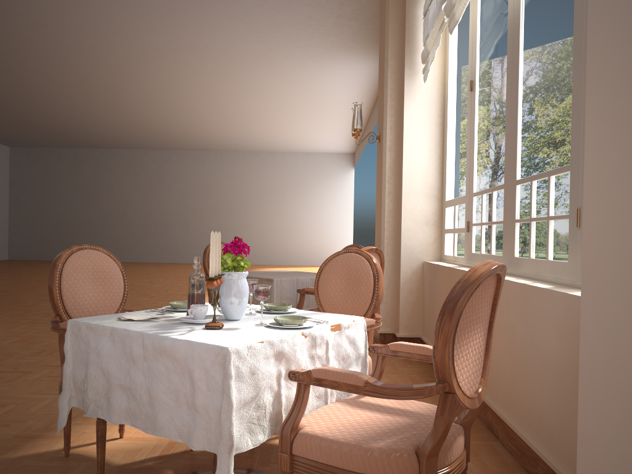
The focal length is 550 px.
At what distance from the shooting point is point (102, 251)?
2623 millimetres

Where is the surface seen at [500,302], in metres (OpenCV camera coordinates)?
(0.91, 0.29, 2.71)

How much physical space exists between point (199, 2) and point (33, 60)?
429 cm

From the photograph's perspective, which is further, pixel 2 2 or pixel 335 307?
pixel 2 2

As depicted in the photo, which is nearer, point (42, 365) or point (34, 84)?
point (42, 365)

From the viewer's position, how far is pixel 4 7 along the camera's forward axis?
24.1ft

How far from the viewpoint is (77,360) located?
1896 mm

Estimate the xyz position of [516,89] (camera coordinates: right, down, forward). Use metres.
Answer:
(1.09, -0.84, 2.97)

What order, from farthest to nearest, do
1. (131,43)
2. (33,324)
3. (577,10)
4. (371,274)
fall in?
(131,43) > (33,324) > (371,274) > (577,10)

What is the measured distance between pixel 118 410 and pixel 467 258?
9.10ft

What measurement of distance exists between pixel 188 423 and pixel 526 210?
2.03 m

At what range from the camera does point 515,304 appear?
8.24 feet

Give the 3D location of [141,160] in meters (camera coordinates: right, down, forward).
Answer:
(-6.17, -2.93, 19.36)

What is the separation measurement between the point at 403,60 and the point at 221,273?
348cm

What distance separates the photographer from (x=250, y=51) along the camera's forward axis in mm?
8922

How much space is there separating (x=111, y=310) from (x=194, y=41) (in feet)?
22.7

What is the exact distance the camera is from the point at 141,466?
2.32 meters

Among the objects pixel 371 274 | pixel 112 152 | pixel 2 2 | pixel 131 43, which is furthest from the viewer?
pixel 112 152

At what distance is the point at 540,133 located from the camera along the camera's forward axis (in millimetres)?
2653

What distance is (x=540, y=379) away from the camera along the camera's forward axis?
2.20 m

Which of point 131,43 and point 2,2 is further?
point 131,43

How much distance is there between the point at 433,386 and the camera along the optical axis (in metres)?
1.39

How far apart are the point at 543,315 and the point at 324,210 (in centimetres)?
1722
